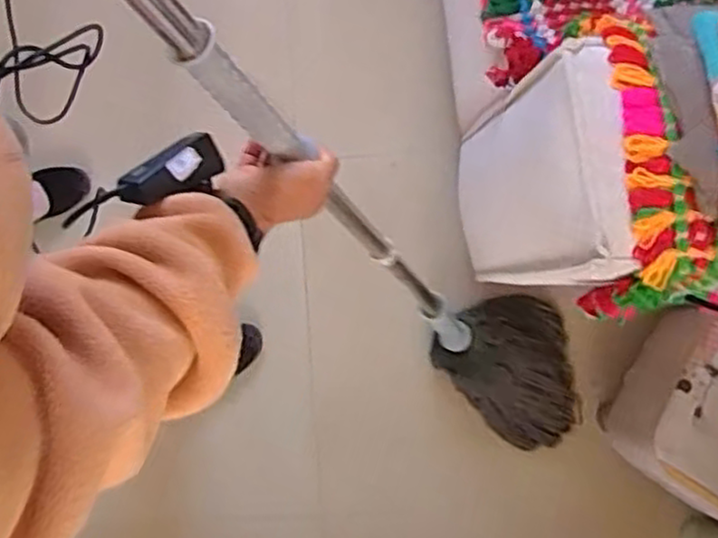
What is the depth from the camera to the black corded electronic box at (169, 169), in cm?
47.7
